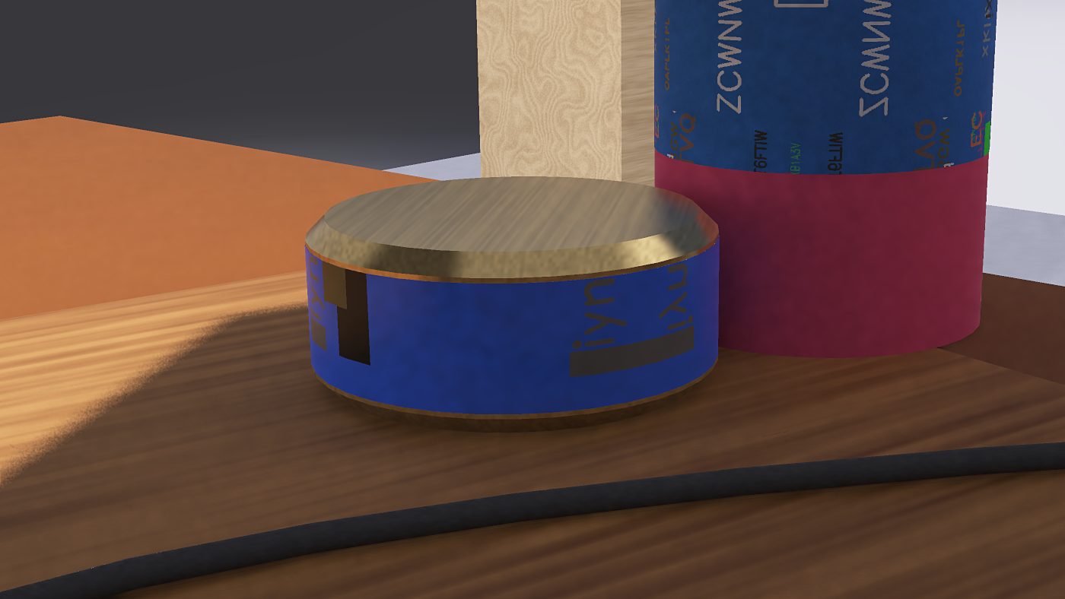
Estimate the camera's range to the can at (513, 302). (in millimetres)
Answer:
295 mm
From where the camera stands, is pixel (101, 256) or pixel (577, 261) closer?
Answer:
Pixel (577, 261)
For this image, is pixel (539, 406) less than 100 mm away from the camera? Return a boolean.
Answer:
False
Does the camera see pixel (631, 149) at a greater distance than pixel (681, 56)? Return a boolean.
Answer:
True
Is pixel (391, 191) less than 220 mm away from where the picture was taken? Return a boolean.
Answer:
False
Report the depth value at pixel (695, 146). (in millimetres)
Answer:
353 mm
